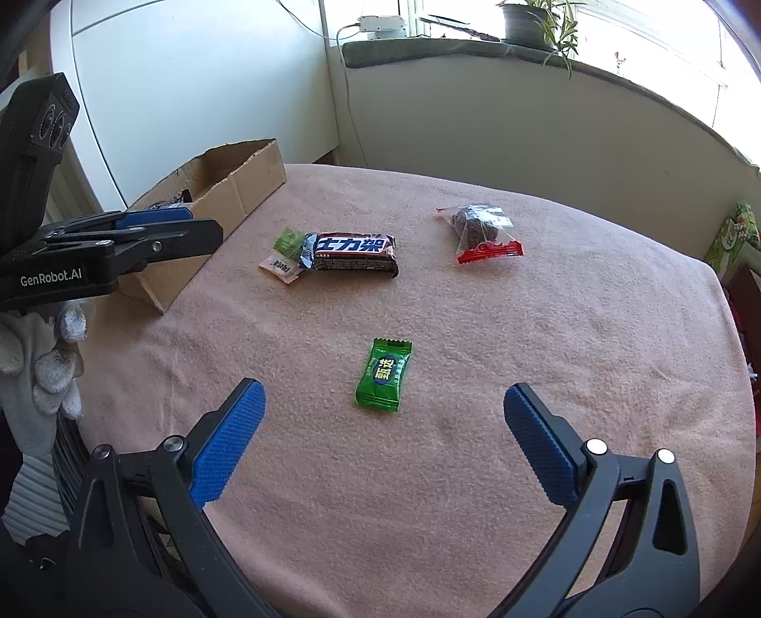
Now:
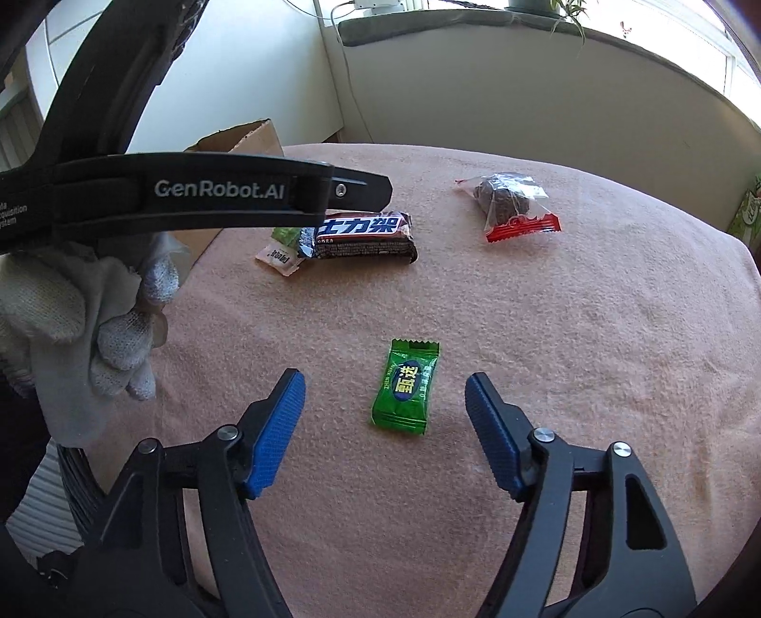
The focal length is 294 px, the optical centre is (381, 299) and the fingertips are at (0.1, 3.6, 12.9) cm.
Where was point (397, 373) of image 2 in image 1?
[377, 364]
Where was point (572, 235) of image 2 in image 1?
[535, 259]
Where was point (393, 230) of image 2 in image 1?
[379, 250]
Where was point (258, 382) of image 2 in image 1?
[261, 369]
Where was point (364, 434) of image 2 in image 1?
[348, 411]
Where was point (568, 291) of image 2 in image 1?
[524, 306]
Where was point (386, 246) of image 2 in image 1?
[373, 262]
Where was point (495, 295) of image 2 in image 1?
[461, 307]
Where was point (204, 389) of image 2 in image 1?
[212, 374]
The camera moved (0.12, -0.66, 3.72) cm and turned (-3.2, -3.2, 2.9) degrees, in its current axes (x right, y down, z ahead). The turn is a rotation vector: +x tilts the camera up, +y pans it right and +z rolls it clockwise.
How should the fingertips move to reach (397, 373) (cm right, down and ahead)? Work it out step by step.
Same point in image 1: (377, 364)
Lens distortion: small
With the camera's turn undone = (377, 364) rotated by (3.2, 3.2, -2.9) degrees = (396, 347)
Shift in y = 347 − 373 = -26 px
Pixels from centre = 347 − 299 = 48 px
Depth = (focal length × move down − pixels from centre × move ahead) ÷ shift = (294 × (-0.66) − 48 × 3.72) ÷ (-26) = (-194.04 − 178.56) ÷ (-26) = -372.6 ÷ (-26) = 14.3 cm
Right of the camera = (x − centre x) × depth ÷ focal length = (397 − 381) × 14.3 ÷ 294 = 0.8 cm
Down from the camera = (y − centre y) × depth ÷ focal length = (373 − 299) × 14.3 ÷ 294 = 3.6 cm
Offset = (right, down, depth) − fingertips = (0.8, 3.6, 14.3) − (0.1, 3.6, 12.9) = (0.7, 0.0, 1.4) cm
If I closed now, would that point be between the fingertips? maybe
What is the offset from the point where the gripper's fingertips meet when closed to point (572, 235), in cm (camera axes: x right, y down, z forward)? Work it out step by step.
Same point in image 1: (535, 259)
Lens distortion: too large to triangulate
Depth by eye ≈ 17.8 cm
Right of the camera ≈ 14.0 cm
Down from the camera ≈ -4.7 cm
Offset = (right, down, depth) − fingertips = (14.0, -4.7, 17.8) − (0.1, 3.6, 12.9) = (13.9, -8.3, 4.9) cm
If I closed now, would that point be between the fingertips? no
